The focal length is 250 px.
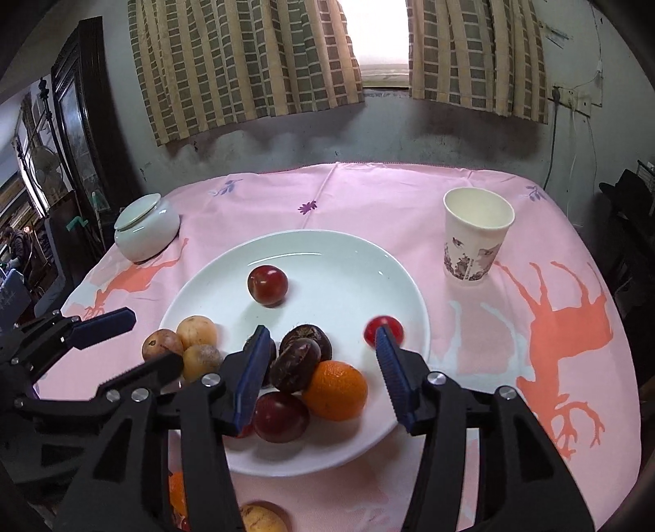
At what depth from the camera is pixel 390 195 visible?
0.36 meters

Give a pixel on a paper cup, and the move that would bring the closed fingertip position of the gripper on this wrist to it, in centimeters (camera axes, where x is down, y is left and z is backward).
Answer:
(477,233), offset (-6.5, -12.7, -5.3)

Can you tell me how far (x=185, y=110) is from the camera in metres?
0.74

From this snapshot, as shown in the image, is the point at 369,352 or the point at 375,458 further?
the point at 369,352

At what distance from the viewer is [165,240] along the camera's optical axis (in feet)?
1.24

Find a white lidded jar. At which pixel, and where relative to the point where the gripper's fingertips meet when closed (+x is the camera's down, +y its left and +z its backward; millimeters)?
[145, 233], offset (-93, 303, -217)

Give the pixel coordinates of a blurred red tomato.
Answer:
(372, 331)

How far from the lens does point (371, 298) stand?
239 mm

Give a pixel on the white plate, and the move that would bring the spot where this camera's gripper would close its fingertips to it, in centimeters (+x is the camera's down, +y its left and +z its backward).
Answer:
(328, 262), offset (-4.2, -0.3, -14.7)

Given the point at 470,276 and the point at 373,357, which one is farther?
the point at 470,276

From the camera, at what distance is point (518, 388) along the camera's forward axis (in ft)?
0.47

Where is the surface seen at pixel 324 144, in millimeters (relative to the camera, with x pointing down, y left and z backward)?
(-456, 0, -860)

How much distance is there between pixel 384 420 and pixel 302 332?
0.306 ft

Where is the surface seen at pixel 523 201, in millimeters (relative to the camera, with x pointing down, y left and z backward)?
(-106, -323, -304)

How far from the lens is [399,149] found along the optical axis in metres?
0.80

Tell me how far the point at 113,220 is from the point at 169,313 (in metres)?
1.42

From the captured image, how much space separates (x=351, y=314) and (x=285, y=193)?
0.28 meters

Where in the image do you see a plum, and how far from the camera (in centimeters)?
(267, 285), 23.6 centimeters

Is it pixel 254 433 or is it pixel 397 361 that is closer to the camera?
pixel 397 361

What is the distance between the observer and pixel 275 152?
916mm

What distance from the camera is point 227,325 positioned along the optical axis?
0.24 metres

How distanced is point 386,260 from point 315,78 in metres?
0.67
